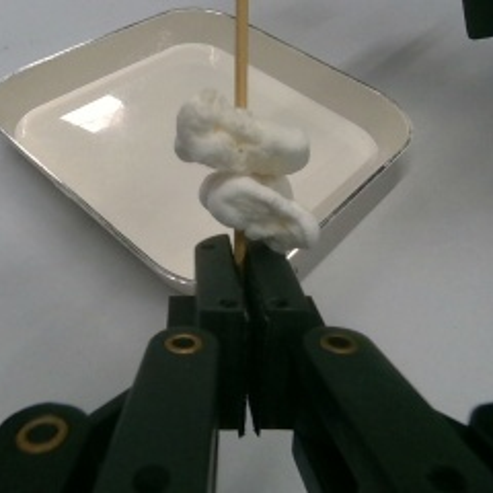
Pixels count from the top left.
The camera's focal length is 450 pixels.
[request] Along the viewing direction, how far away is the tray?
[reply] 21.6cm.
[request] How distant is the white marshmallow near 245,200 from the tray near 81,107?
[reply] The distance is about 15.4cm.
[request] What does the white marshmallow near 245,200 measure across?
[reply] That'd be about 1.4cm.
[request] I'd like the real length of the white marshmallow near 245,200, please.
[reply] Looks like 2.5cm.
